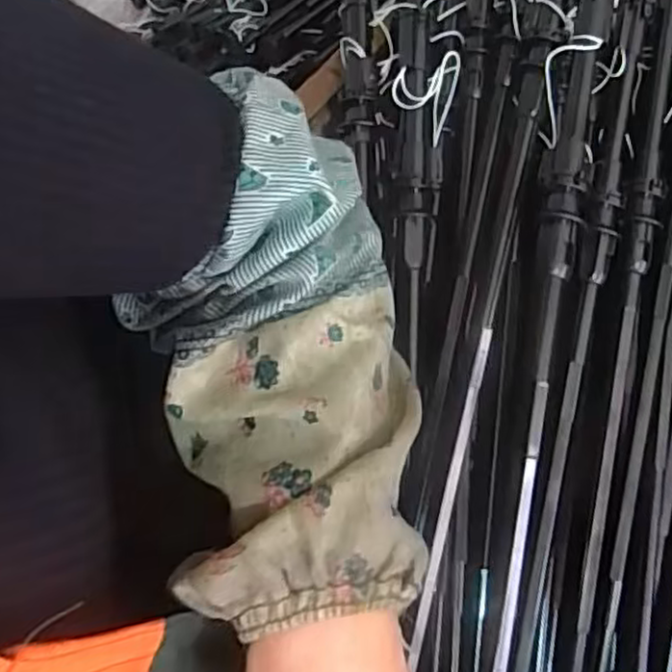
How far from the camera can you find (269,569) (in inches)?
9.41

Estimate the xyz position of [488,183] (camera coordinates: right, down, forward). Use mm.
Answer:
(79, -79, 325)

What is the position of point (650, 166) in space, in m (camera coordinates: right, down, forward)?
(0.166, -0.089, 0.318)

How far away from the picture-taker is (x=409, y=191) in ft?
1.092

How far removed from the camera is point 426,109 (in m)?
0.332

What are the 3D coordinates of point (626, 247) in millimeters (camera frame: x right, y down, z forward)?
(149, -45, 317)

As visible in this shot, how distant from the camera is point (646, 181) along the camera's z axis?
315 millimetres

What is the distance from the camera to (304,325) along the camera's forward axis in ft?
0.857

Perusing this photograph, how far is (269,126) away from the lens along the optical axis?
9.64 inches

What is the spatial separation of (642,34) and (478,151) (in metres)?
0.116

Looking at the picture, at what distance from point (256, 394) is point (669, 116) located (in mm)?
257

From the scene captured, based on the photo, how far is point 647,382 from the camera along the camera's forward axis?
12.55 inches

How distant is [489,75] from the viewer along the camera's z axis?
335mm

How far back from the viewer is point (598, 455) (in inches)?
12.58
